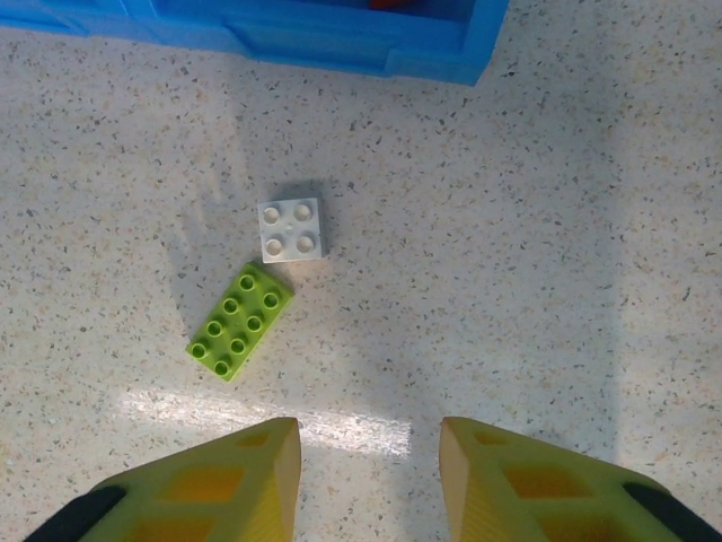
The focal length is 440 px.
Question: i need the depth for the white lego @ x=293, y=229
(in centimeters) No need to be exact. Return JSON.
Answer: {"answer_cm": 23}

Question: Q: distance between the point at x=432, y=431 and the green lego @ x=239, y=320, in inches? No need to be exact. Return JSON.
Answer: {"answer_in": 5}

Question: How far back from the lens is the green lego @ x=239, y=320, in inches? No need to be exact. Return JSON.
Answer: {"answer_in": 10}

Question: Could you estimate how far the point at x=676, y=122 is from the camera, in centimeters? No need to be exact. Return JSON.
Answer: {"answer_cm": 23}

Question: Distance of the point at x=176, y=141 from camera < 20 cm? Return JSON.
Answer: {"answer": false}

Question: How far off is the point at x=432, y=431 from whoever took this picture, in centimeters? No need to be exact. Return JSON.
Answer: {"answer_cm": 25}

